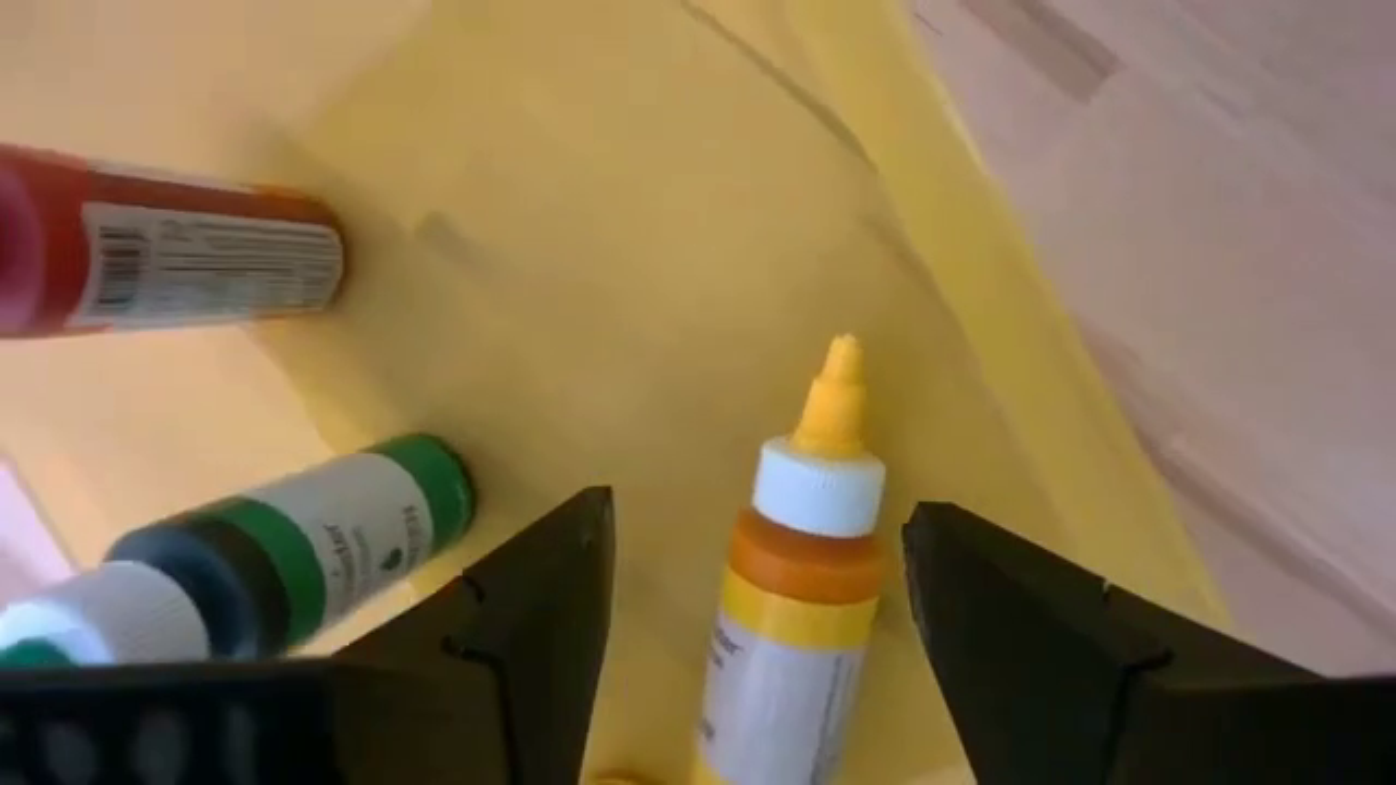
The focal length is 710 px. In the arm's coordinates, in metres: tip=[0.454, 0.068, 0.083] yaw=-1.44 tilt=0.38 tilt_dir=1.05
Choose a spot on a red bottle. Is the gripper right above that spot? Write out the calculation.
Red bottle: pixel (166, 247)
Spot straight below the gripper: (810, 469)
Offset right in the picture ≈ -0.121 m
Offset up in the picture ≈ 0.045 m
Picture right, in the arm's axes = (cos(yaw), sin(yaw)) = (cos(-1.44), sin(-1.44)) = (0.130, -0.991)
Picture up, in the arm's axes = (-sin(yaw), cos(yaw)) = (0.991, 0.130)
Move = offset right · picture right + offset up · picture up = -0.121 · (0.130, -0.991) + 0.045 · (0.991, 0.130) = (0.029, 0.126) m
Goal = tip + move = (0.454, 0.068) + (0.029, 0.126) = (0.483, 0.194) m
Length of the move = √(0.029² + 0.126²) = 0.129 m
Lined up (within 0.02 m)? 0.129 ≥ 0.02, so no
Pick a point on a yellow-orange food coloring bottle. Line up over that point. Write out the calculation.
Yellow-orange food coloring bottle: pixel (788, 578)
Spot straight below the gripper: (810, 469)
Offset right in the picture ≈ -0.004 m
Offset up in the picture ≈ -0.023 m
Picture right, in the arm's axes = (cos(yaw), sin(yaw)) = (cos(-1.44), sin(-1.44)) = (0.130, -0.991)
Picture up, in the arm's axes = (-sin(yaw), cos(yaw)) = (0.991, 0.130)
Move = offset right · picture right + offset up · picture up = -0.004 · (0.130, -0.991) + (-0.023) · (0.991, 0.130) = (-0.023, 0.001) m
Goal = tip + move = (0.454, 0.068) + (-0.023, 0.001) = (0.431, 0.069) m
Length of the move = √((-0.023)² + 0.001²) = 0.023 m
Lined up already (within 0.02 m)? 0.023 ≥ 0.02, so no
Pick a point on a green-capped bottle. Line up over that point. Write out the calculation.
Green-capped bottle: pixel (265, 554)
Spot straight below the gripper: (810, 469)
Offset right in the picture ≈ -0.093 m
Offset up in the picture ≈ -0.012 m
Picture right, in the arm's axes = (cos(yaw), sin(yaw)) = (cos(-1.44), sin(-1.44)) = (0.130, -0.991)
Picture up, in the arm's axes = (-sin(yaw), cos(yaw)) = (0.991, 0.130)
Move = offset right · picture right + offset up · picture up = -0.093 · (0.130, -0.991) + (-0.012) · (0.991, 0.130) = (-0.024, 0.091) m
Goal = tip + move = (0.454, 0.068) + (-0.024, 0.091) = (0.430, 0.159) m
Length of the move = √((-0.024)² + 0.091²) = 0.094 m
Lined up already (within 0.02 m)? 0.094 ≥ 0.02, so no
